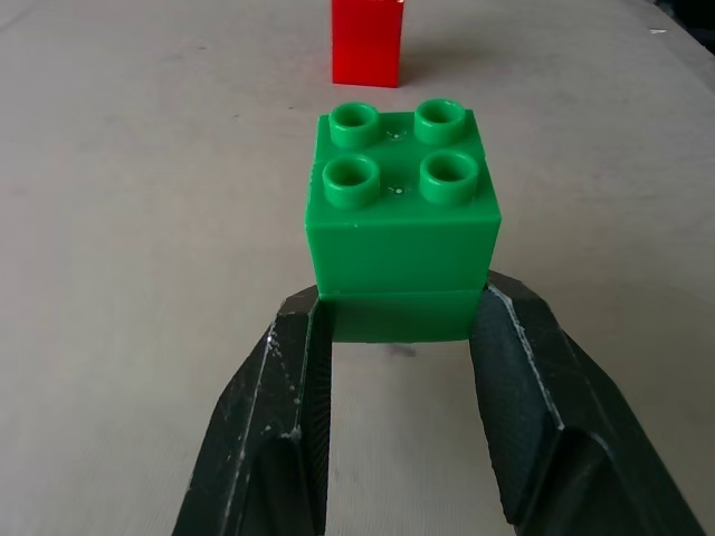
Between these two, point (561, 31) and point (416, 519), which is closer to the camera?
point (416, 519)

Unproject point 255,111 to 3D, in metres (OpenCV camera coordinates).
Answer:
(-0.045, -0.070, 0.192)

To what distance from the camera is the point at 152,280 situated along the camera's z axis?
0.13 m

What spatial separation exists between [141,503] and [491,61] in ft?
0.77

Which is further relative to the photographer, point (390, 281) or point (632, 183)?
point (632, 183)

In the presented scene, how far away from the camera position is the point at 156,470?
93 millimetres

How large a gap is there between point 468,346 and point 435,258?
0.03 m

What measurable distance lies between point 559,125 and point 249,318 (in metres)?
0.15

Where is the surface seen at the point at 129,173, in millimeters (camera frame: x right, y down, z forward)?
(-85, -36, 162)

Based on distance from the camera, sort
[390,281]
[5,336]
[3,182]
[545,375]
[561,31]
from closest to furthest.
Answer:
[545,375], [390,281], [5,336], [3,182], [561,31]

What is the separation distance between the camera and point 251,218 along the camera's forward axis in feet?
0.48

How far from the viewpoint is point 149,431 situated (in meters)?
0.10

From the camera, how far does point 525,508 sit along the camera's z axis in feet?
0.23

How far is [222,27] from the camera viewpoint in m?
0.25

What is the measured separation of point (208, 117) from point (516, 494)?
180mm

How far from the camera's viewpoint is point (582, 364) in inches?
2.55

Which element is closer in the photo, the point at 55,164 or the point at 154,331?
the point at 154,331

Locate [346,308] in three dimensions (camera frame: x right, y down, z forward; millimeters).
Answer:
(-2, 8, 94)

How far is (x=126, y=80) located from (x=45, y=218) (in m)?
0.10

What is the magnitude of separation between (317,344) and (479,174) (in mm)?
44

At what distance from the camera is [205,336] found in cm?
11.5

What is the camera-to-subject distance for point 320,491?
0.256 feet

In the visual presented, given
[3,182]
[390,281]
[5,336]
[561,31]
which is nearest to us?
[390,281]
